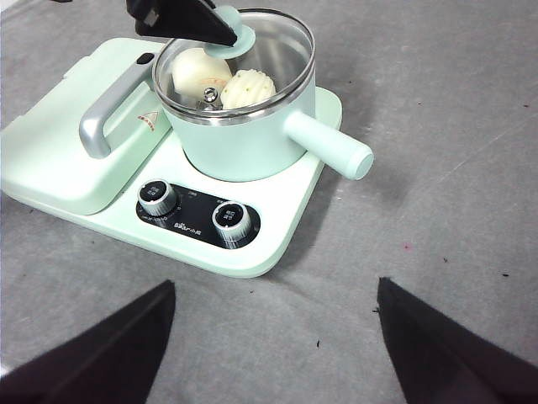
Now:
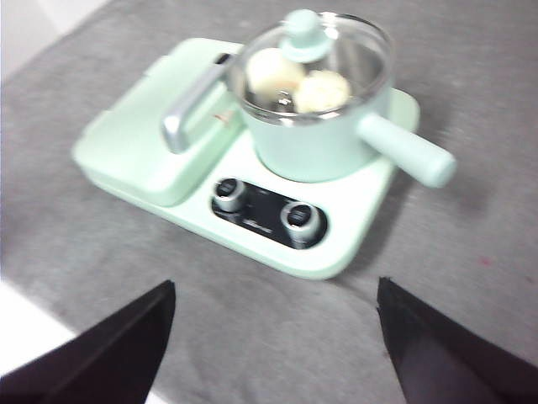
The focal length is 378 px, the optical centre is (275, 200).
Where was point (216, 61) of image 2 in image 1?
[140, 61]
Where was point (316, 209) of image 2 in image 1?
[247, 207]
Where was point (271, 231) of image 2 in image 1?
[202, 233]
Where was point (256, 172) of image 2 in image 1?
[185, 174]
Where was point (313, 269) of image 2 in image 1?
[246, 268]
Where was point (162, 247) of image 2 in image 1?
[88, 257]
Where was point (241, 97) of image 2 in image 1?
[166, 97]
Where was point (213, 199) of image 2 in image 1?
[140, 203]
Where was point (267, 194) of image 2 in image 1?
[197, 195]
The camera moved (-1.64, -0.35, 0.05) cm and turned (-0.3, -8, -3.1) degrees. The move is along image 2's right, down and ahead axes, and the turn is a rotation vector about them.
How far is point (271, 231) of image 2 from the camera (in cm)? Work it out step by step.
Match in image 1: (202, 233)
Lens distortion: small
With the camera's turn undone = (202, 233) rotated by (0.3, 8, 3.1) degrees = (254, 228)
Disparity in x = 254 - 271 = -17 px
Pixels from centre = 254 - 275 = -21 px
Depth = (focal length · move right - pixels from centre · move ahead) / disparity = (378 · (-1.64) - (-21) · 0.05) / (-17) = (-619.92 - (-1.05)) / (-17) = -618.87 / (-17) = 36.4 cm
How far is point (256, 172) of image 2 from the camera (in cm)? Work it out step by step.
Match in image 1: (185, 174)
Lens distortion: small
With the camera's turn undone = (185, 174) rotated by (0.3, 8, 3.1) degrees = (241, 169)
Disparity in x = 241 - 256 = -15 px
Pixels from centre = 241 - 275 = -34 px
Depth = (focal length · move right - pixels from centre · move ahead) / disparity = (378 · (-1.64) - (-34) · 0.05) / (-15) = (-619.92 - (-1.7)) / (-15) = -618.22 / (-15) = 41.2 cm
